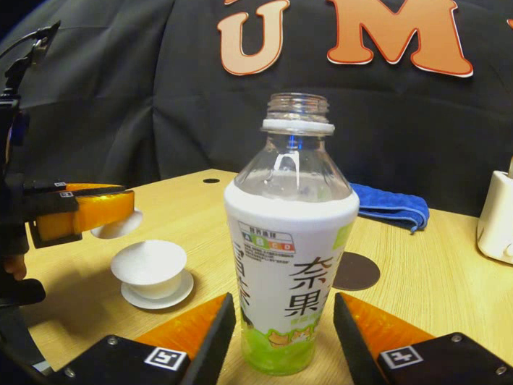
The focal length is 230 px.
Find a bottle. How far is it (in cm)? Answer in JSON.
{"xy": [290, 197], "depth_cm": 8.3}
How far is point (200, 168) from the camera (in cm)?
77.2
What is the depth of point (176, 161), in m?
0.771
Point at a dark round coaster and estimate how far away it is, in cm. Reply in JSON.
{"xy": [357, 269], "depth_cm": 29.0}
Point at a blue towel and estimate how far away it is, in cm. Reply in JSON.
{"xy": [403, 209], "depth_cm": 39.6}
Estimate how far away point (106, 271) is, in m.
0.237
